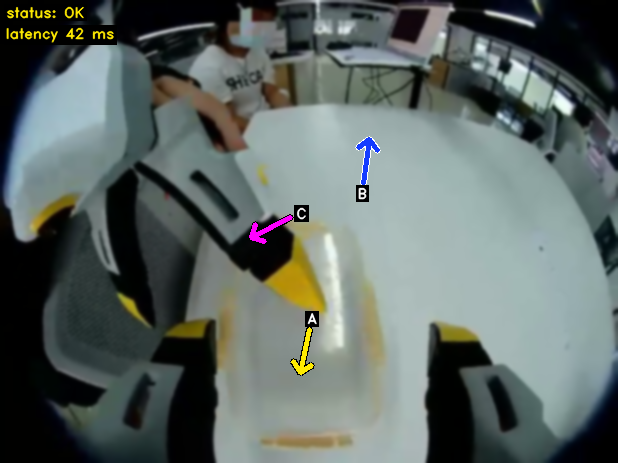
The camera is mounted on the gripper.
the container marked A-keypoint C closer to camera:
Keypoint C.
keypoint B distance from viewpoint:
0.380 m.
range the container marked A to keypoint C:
0.161 m.
